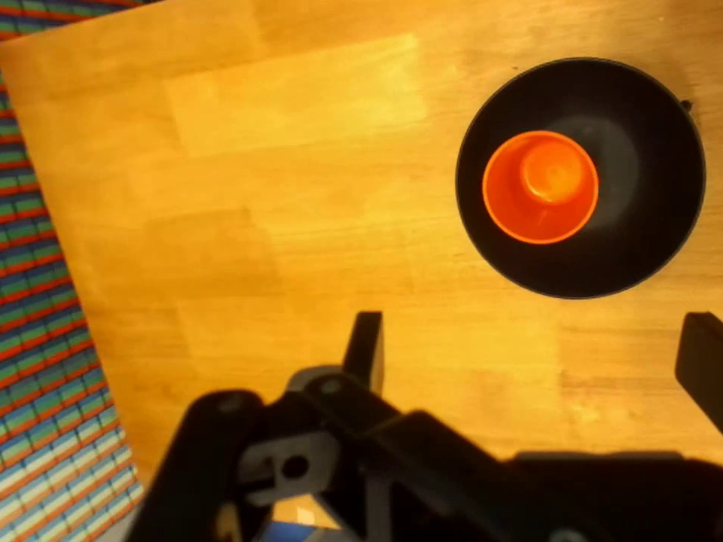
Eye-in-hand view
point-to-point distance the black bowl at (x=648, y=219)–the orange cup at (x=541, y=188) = 0.088 m
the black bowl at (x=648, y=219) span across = 0.172 m
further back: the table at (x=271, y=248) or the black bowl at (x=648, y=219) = the table
